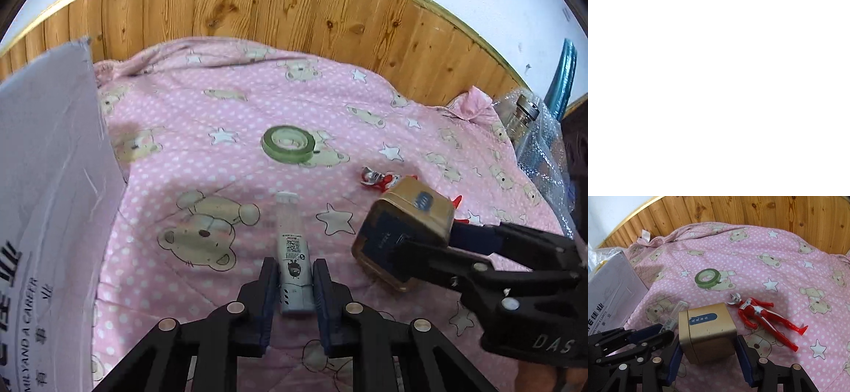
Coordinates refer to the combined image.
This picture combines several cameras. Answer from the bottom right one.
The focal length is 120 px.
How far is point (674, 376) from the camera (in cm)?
7.3
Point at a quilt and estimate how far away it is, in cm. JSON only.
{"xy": [778, 254], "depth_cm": 21.7}
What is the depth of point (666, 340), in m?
0.150
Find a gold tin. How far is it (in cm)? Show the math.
Location: (708, 330)
Edge pixels: (679, 340), (735, 327)
Size in pixels = √((735 − 679)² + (340 − 327)²) = 57 px
True size ≈ 4.7 cm
Distance from the camera = focal length × true size / size in pixels = 120 × 4.7 / 57 = 9.9 cm
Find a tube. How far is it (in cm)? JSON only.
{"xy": [674, 318], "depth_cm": 18.7}
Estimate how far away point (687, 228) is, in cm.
34.8
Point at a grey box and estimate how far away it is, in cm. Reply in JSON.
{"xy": [613, 286], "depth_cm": 17.5}
